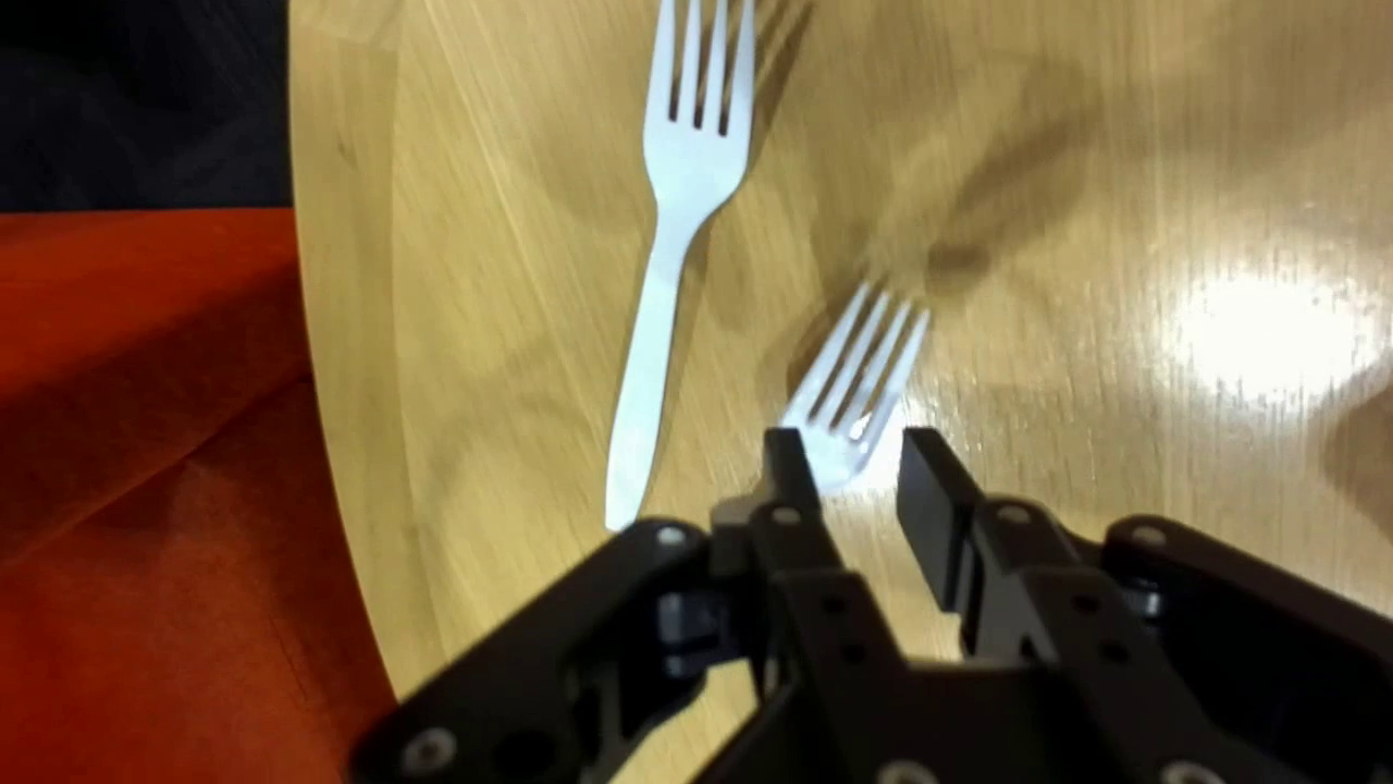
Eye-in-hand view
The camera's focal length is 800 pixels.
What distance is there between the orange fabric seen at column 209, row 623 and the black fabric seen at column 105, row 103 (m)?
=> 0.681
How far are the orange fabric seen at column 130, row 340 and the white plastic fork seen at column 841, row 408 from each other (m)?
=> 0.412
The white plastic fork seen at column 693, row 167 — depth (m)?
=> 0.184
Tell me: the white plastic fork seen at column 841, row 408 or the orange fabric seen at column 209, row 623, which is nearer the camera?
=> white plastic fork
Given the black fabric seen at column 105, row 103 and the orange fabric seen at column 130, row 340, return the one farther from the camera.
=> black fabric
